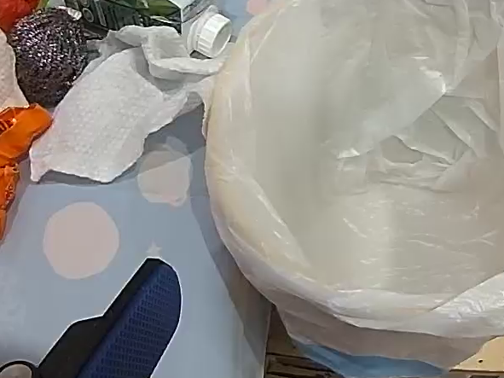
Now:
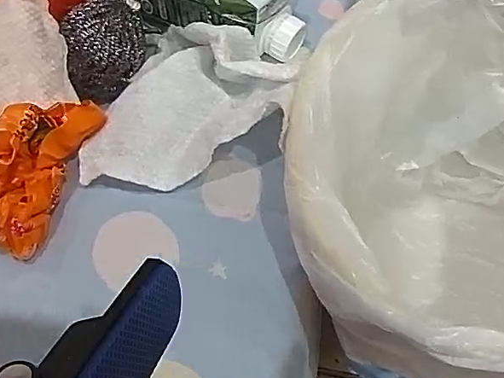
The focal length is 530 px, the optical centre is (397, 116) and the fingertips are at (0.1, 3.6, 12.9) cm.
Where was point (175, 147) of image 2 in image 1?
[114, 141]
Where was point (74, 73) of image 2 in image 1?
[22, 80]
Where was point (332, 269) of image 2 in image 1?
[245, 241]
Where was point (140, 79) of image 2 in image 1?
[81, 82]
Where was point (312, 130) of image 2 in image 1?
[231, 117]
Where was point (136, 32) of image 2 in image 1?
[77, 39]
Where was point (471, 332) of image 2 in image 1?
[371, 294]
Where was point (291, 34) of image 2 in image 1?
[215, 31]
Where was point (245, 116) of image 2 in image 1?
[170, 107]
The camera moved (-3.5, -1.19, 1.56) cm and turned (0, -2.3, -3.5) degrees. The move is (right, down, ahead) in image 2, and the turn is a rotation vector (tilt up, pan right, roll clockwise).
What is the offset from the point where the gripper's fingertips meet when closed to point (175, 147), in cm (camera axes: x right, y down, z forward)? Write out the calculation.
Same point in image 1: (114, 141)
Lens distortion: too large to triangulate
Depth by eye ≈ 27.8 cm
Right of the camera ≈ -12.4 cm
Down from the camera ≈ 1.7 cm
Offset = (right, down, depth) − fingertips = (-12.4, 1.7, 27.8) − (0.1, 3.6, 12.9) = (-12.5, -1.9, 14.9) cm
Between the fingers? no
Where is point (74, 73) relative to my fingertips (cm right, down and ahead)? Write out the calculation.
Same point in image 1: (22, 80)
Lens distortion: too large to triangulate
Depth by eye ≈ 26.3 cm
Right of the camera ≈ -18.6 cm
Down from the camera ≈ -2.5 cm
Offset = (right, down, depth) − fingertips = (-18.6, -2.5, 26.3) − (0.1, 3.6, 12.9) = (-18.7, -6.1, 13.4) cm
Between the fingers? no
